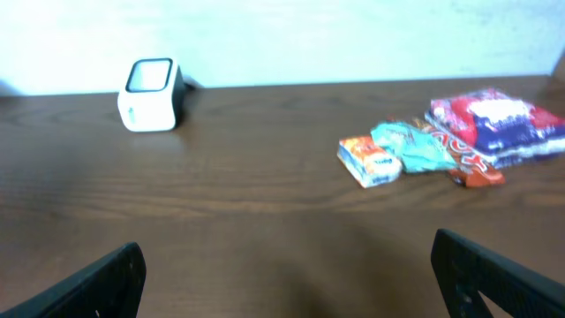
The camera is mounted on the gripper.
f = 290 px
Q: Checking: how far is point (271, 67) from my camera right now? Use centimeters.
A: 57.7 cm
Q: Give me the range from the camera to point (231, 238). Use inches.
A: 12.2 in
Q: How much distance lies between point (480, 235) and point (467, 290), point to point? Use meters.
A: 0.272 m
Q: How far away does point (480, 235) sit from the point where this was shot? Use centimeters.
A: 29.8 cm
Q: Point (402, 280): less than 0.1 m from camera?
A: no
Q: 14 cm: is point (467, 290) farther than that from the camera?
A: no
